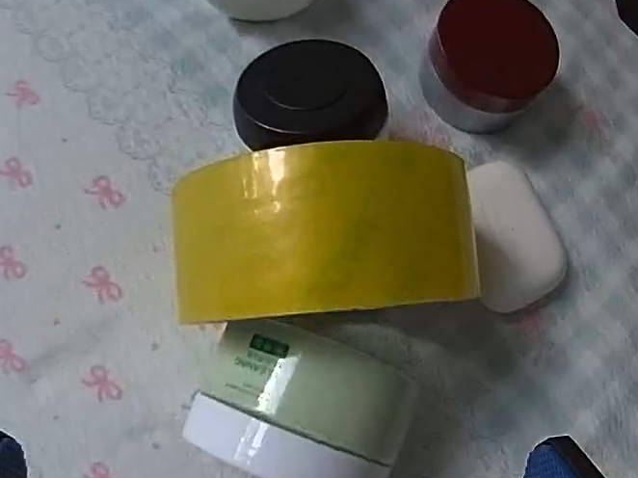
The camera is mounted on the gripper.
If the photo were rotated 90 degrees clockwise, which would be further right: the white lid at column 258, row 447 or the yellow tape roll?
The yellow tape roll.
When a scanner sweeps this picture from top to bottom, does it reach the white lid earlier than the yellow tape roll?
No.
